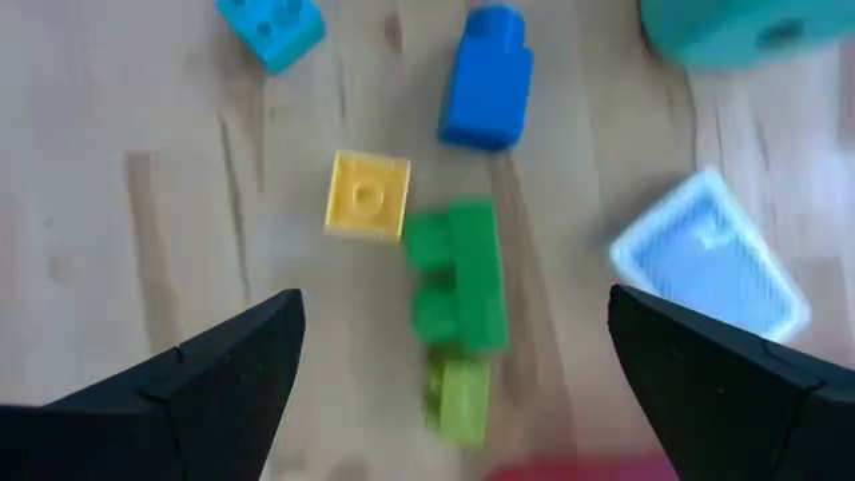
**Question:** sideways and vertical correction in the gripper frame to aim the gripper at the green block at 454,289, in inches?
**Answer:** The gripper should go 0.1 inches right and 1.2 inches down.

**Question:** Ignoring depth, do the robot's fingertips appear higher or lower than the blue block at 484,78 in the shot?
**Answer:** In the shot, the robot's fingertips appear lower than the blue block at 484,78.

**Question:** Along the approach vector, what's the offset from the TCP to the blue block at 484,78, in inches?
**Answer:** Around 3.7 inches forward.

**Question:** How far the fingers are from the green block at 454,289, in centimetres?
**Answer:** Roughly 7.4 centimetres.

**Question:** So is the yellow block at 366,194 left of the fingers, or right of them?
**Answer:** From what I can see, left.

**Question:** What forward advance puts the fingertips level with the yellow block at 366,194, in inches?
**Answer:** The yellow block at 366,194 is 3.2 inches ahead.

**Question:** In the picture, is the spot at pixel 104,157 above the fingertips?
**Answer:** Yes.

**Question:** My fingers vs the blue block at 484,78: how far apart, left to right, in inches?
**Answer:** Roughly 0.5 inches right.

